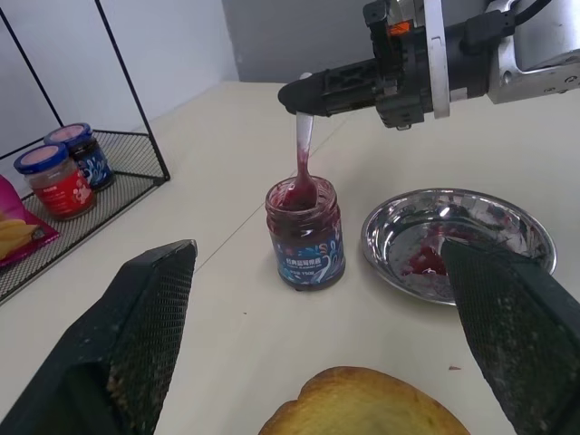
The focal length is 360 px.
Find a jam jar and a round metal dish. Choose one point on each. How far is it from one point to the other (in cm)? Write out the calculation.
Jam jar: pixel (306, 236), depth ≈ 25.3 cm
Round metal dish: pixel (413, 221), depth ≈ 31.7 cm
Offset in the image plane ≈ 9.8 cm
Depth offset = 31.7 − 25.3 = 6.4 cm
Total distance = √(offset in the image plane² + depth offset²) = √(9.8² + 6.4²) = 11.7 cm
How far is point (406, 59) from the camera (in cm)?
20.7
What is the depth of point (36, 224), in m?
0.387
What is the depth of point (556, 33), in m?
0.179
